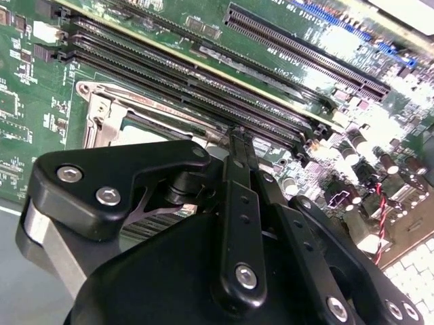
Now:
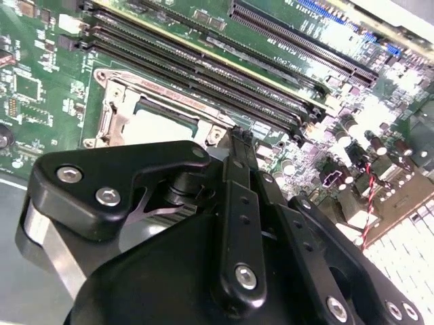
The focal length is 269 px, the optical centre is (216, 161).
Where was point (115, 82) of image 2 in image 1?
[100, 96]
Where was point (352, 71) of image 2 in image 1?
[361, 84]
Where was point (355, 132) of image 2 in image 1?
[363, 148]
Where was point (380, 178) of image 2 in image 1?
[390, 198]
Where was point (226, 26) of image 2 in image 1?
[221, 34]
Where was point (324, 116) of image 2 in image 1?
[330, 133]
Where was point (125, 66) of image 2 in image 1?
[110, 78]
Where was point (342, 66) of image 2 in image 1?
[350, 78]
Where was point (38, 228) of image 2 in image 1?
on the gripper
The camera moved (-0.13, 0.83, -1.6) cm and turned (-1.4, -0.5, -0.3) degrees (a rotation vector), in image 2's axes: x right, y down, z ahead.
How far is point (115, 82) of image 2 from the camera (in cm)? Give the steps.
In image 1: (100, 96)
Lens distortion: small
Without the rotation = (100, 96) rotated by (1.4, 0.5, 0.3) degrees = (102, 89)
Shift in x = 102 - 115 = -13 px
Pixels from centre = 102 - 216 = -114 px
Depth = (focal length * move right - pixels from centre * move ahead) / shift = (269 * (-0.13) - (-114) * (-1.6)) / (-13) = (-34.97 - 182.4) / (-13) = -217.37 / (-13) = 16.7 cm
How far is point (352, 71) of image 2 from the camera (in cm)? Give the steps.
In image 1: (361, 84)
Lens distortion: small
Without the rotation = (361, 84) rotated by (1.4, 0.5, 0.3) degrees = (366, 77)
Shift in x = 366 - 352 = 14 px
Pixels from centre = 366 - 216 = 150 px
Depth = (focal length * move right - pixels from centre * move ahead) / shift = (269 * (-0.13) - 150 * (-1.6)) / 14 = (-34.97 - (-240)) / 14 = 205.03 / 14 = 14.6 cm
